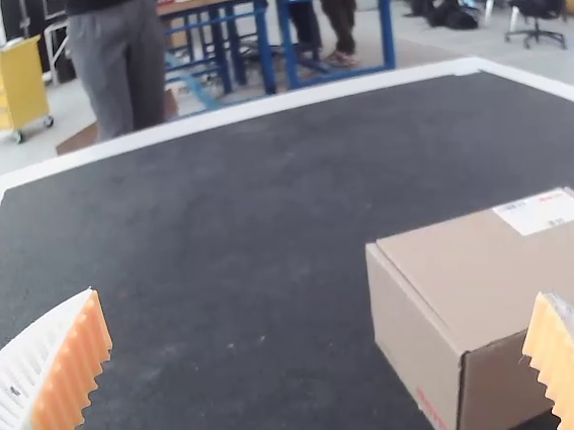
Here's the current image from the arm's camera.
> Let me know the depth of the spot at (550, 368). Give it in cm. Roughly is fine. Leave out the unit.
11
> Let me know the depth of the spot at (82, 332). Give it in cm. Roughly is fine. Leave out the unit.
12
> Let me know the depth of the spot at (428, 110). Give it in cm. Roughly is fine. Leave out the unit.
90
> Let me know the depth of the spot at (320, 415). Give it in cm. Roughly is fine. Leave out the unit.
35
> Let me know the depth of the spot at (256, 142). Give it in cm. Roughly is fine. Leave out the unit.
87
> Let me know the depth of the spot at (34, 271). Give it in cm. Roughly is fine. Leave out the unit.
60
